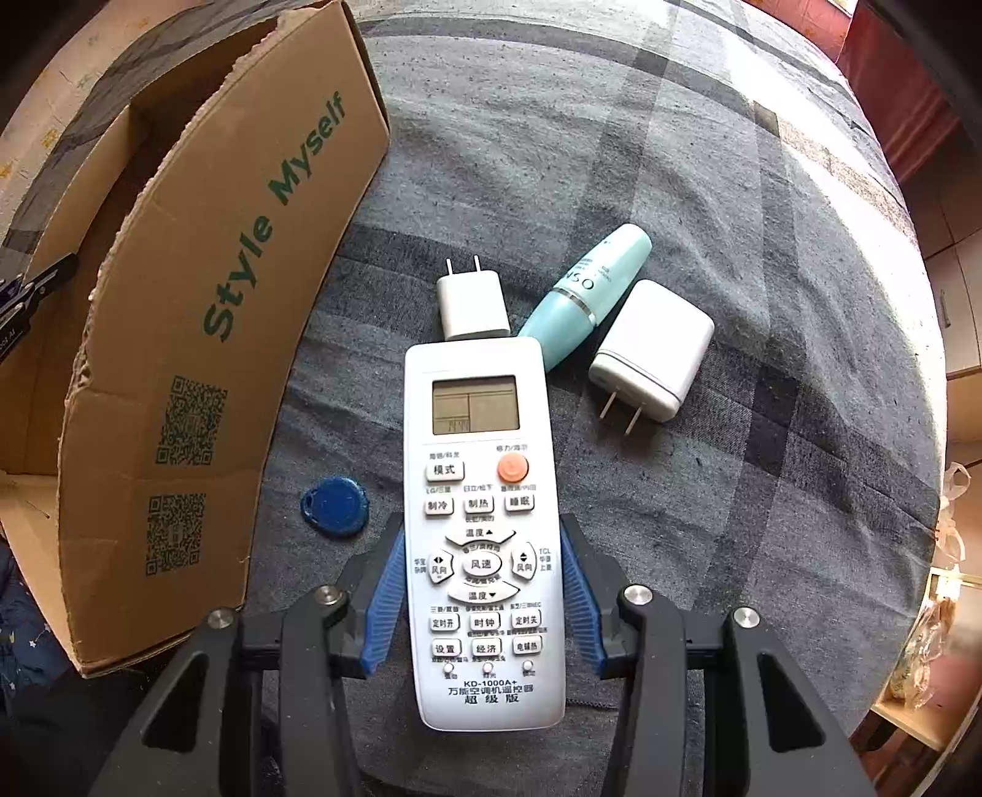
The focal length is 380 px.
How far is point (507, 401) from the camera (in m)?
0.118
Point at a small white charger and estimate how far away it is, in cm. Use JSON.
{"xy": [652, 350], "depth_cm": 14.2}
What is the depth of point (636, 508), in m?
0.152
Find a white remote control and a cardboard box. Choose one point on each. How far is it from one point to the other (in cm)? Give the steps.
White remote control: at (479, 471), depth ≈ 11.2 cm
Cardboard box: at (261, 142), depth ≈ 9.1 cm
Difference in the image plane ≈ 14.3 cm
Depth difference = 11.2 − 9.1 = 2.1 cm
Distance = √(difference in the image plane² + depth difference²) = √(14.3² + 2.1²) = 14.5 cm
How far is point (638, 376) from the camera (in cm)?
14.1
